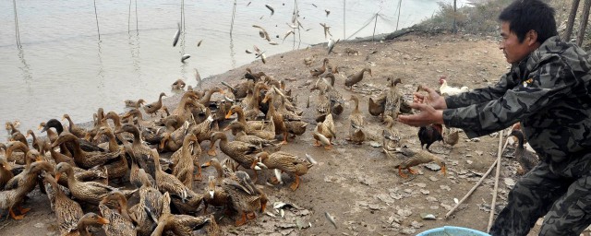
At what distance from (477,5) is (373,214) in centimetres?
1847

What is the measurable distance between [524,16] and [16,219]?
6037mm

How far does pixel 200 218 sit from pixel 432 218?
2.98 meters

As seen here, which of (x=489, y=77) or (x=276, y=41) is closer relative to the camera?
(x=489, y=77)

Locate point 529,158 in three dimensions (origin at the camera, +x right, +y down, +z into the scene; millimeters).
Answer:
(3494, 600, 7219)

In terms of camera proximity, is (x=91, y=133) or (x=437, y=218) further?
(x=91, y=133)

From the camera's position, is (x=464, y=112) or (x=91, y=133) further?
(x=91, y=133)

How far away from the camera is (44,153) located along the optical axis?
6.95m

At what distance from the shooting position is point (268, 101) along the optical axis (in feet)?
30.6

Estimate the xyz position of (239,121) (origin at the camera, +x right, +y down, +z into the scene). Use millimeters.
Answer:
(-965, 56, 8352)

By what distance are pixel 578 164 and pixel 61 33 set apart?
17.8 metres

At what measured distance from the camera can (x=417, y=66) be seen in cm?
1437

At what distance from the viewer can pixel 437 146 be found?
8.72 metres

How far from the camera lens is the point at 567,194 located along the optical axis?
4082 millimetres

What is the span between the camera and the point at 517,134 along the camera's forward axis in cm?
759

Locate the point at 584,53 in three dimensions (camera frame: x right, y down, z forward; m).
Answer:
(2.25, -0.51, 3.77)

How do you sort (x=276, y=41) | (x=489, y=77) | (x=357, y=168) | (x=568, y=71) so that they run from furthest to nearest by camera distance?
1. (x=276, y=41)
2. (x=489, y=77)
3. (x=357, y=168)
4. (x=568, y=71)

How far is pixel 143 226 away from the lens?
17.4ft

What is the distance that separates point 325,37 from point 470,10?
7785 millimetres

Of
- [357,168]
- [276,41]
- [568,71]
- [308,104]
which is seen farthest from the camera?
[276,41]

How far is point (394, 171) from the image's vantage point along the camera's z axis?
25.0ft

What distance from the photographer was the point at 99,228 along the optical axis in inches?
222

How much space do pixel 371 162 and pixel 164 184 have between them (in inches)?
135
